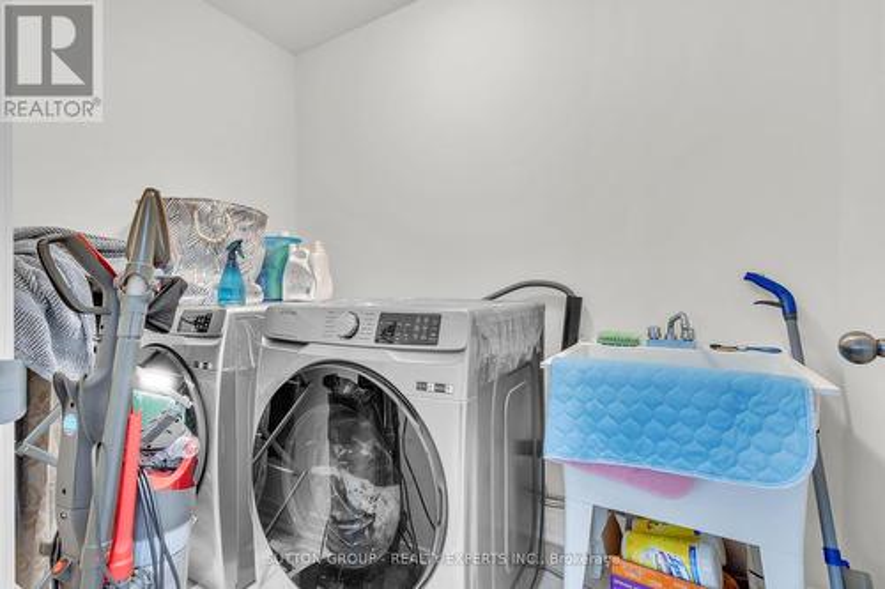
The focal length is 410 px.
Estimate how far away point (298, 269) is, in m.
1.824
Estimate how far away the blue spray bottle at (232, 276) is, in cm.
147.4
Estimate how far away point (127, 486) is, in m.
0.764
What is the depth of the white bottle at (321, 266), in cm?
182.2
